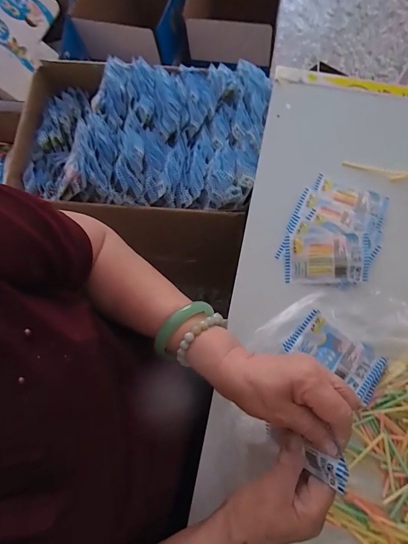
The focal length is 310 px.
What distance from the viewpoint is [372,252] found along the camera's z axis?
15.51 inches

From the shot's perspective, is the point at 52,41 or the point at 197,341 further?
the point at 52,41

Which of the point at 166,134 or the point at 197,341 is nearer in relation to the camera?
the point at 197,341

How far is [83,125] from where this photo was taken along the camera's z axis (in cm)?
59.3

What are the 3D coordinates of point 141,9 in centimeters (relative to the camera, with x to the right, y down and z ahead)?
(-19.5, -84.6, 110.4)

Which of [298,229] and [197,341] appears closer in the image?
[197,341]

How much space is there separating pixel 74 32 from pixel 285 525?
1.083 meters

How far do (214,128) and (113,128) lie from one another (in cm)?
18.0

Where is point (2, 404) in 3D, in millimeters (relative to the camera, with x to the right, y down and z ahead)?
(-132, 89, 209)

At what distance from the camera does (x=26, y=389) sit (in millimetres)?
220

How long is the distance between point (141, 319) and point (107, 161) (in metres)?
0.359

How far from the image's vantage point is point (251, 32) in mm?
766

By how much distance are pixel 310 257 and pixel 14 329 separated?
0.330m

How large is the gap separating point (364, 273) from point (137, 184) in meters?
0.398

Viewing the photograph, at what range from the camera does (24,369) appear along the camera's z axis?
0.220m

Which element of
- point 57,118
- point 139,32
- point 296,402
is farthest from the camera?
point 139,32

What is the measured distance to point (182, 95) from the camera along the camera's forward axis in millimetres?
605

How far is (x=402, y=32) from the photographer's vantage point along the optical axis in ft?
4.361

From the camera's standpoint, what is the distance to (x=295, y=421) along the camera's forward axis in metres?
0.243

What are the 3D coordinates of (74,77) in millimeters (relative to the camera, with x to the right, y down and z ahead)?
(-252, -382, 674)

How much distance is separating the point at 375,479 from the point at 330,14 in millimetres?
1752

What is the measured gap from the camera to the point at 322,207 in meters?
0.415

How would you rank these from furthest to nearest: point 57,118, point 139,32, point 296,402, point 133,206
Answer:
point 139,32 → point 57,118 → point 133,206 → point 296,402
